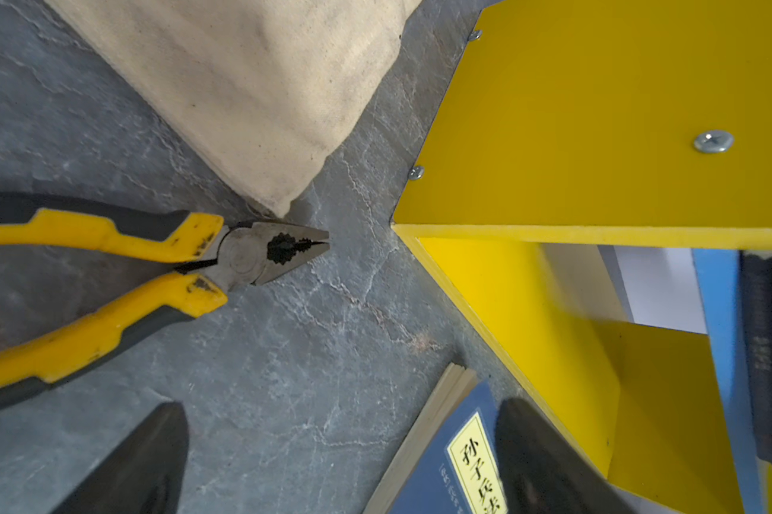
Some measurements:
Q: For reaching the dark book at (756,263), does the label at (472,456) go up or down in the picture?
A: up
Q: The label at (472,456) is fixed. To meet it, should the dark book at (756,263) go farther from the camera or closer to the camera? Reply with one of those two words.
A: farther
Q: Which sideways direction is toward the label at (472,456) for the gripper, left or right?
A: right
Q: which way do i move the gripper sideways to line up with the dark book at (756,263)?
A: right
